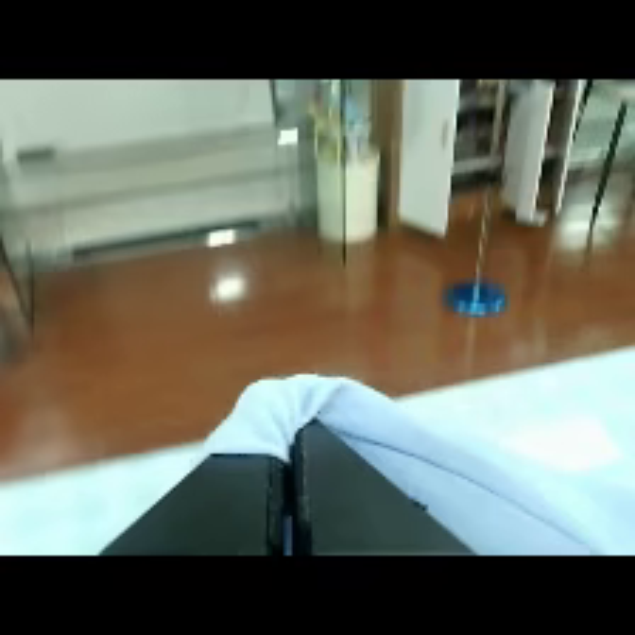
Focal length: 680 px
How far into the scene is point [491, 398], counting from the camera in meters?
1.087 m

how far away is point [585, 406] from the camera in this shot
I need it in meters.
1.058 m

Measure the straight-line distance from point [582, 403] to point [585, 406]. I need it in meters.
0.008 m

